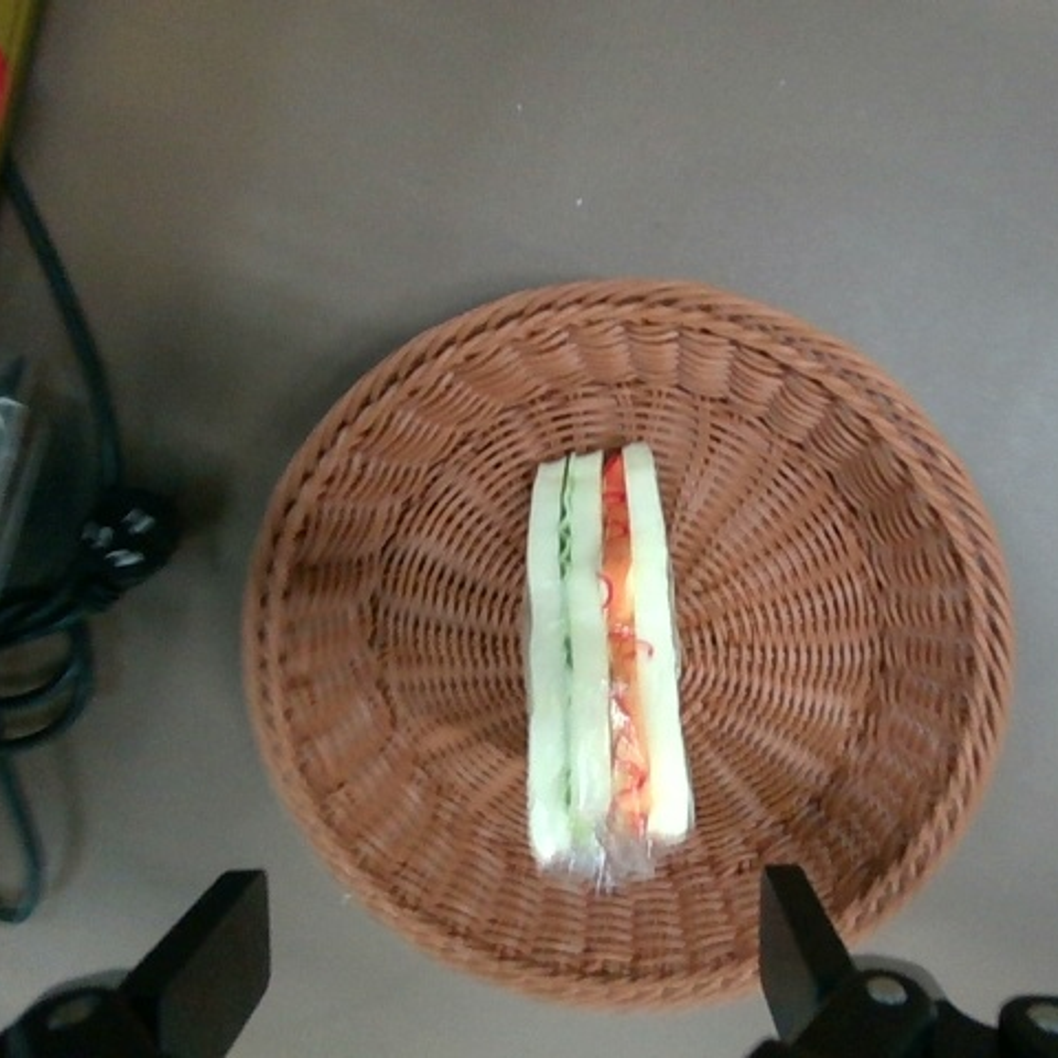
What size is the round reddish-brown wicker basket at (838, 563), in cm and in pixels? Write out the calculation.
Physical span ≈ 28.6 cm
Edges: (245, 644), (1010, 644)
Span in the image = 1010 - 245 = 765 px
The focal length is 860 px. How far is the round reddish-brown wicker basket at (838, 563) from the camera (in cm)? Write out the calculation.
Distance = focal length · physical span / span in the image = 860 · 28.6 / 765 = 32.2 cm
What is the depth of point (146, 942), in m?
0.413
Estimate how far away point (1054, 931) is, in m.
0.401
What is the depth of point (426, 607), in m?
0.359
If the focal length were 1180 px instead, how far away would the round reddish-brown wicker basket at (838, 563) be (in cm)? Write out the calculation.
Distance = focal length · physical span / span in the image = 1180 · 28.6 / 765 = 44.1 cm
